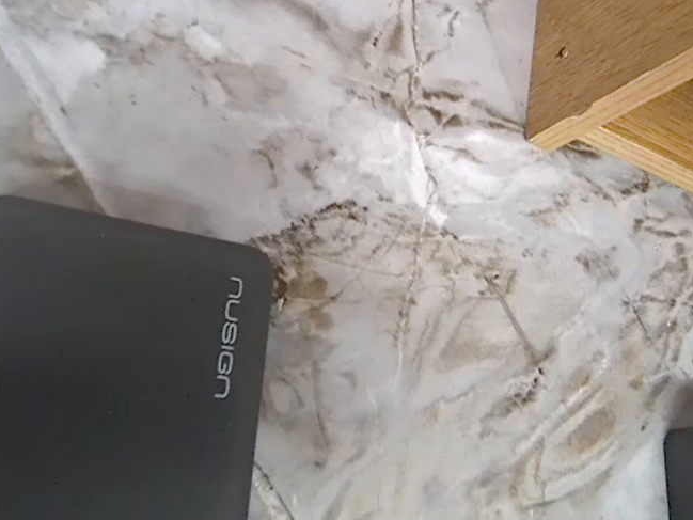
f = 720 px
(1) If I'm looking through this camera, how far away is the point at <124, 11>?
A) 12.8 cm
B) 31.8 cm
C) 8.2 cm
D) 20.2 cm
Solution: D
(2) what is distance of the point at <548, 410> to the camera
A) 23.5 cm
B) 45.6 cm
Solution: A
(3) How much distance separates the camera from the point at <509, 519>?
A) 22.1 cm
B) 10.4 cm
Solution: A
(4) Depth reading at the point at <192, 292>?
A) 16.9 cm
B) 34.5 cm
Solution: A
